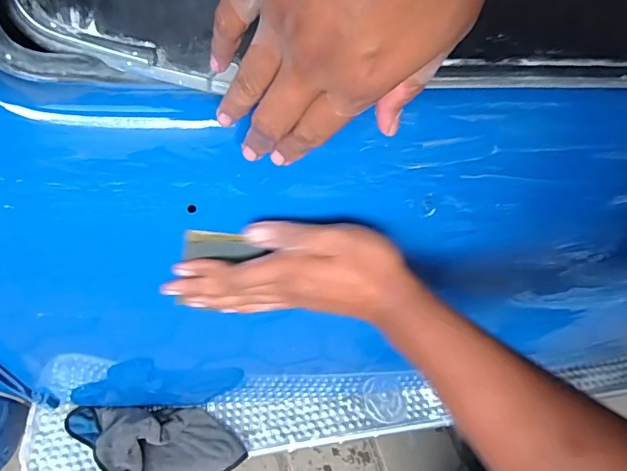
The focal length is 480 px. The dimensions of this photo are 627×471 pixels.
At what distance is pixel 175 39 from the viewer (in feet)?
1.070

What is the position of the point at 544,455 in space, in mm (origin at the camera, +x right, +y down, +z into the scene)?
(142, 137, 316)

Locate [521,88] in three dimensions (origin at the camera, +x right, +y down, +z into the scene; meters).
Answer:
(0.171, -0.123, 0.423)

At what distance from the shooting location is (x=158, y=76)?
34.4 centimetres

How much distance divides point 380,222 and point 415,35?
9.72 inches

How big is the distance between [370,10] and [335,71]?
0.104 ft

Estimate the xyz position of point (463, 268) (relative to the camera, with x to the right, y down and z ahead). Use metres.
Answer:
(0.156, 0.035, 0.525)

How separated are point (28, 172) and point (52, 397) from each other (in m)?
0.555

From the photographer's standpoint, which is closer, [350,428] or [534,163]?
[534,163]

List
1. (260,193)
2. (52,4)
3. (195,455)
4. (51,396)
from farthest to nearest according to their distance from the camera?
1. (195,455)
2. (51,396)
3. (260,193)
4. (52,4)

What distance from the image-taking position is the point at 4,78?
312 millimetres

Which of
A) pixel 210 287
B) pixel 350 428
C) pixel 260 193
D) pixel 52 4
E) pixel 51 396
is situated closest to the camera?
pixel 52 4

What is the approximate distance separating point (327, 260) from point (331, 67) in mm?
203

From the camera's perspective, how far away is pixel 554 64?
431 millimetres

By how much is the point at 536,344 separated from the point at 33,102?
849 millimetres

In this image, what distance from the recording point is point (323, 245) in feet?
1.318

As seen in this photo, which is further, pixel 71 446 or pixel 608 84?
pixel 71 446

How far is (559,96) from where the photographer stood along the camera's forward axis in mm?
433

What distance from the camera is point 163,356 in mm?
782

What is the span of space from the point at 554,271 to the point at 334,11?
463 mm

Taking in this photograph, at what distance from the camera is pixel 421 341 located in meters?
0.399

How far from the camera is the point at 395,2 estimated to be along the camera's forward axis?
19.9 cm

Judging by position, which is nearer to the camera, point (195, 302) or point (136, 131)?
point (136, 131)
